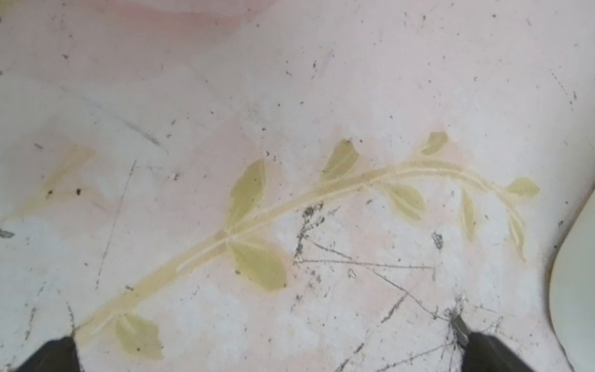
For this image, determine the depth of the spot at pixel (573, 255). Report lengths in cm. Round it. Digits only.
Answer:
26
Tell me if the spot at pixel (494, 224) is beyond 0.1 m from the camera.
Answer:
Yes
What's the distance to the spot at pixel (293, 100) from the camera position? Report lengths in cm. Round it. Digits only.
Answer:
17
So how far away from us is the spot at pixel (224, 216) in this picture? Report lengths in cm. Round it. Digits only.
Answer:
16
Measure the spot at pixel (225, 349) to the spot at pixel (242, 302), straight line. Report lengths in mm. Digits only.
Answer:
17
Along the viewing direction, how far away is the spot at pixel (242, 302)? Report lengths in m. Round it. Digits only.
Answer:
0.17
